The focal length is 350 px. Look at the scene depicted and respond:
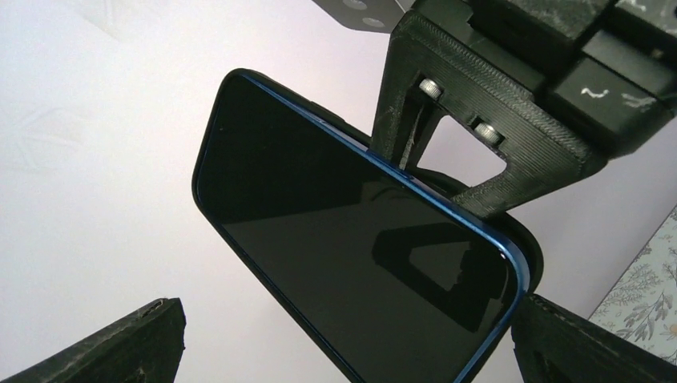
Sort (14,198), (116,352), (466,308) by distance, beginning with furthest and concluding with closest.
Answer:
(14,198) > (466,308) > (116,352)

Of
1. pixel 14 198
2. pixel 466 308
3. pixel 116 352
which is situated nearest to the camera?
pixel 116 352

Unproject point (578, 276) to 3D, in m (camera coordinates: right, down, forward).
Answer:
(0.333, 0.118, 0.474)

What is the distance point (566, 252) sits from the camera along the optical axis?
1.540ft

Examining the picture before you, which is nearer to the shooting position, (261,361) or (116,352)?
(116,352)

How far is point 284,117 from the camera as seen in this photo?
136 mm

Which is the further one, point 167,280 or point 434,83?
point 167,280

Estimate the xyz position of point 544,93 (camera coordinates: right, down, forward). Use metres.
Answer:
(0.049, -0.023, 0.081)

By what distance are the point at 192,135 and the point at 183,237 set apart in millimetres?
118

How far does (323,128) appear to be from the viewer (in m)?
0.123

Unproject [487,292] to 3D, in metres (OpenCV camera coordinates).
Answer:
(0.040, 0.027, 0.093)

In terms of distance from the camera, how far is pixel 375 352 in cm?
12.2

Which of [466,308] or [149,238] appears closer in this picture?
[466,308]

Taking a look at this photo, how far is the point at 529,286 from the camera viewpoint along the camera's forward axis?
0.294 feet

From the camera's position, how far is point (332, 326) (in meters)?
0.132

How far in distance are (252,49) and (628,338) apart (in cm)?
56.5

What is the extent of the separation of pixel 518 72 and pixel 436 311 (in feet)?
0.227

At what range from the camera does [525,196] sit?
0.090 meters

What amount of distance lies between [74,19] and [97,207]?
0.205 m

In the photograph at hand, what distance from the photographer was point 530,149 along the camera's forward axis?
85 mm

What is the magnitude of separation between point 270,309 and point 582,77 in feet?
1.333

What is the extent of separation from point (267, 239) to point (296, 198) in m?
0.025

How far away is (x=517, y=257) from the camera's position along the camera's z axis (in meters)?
0.089
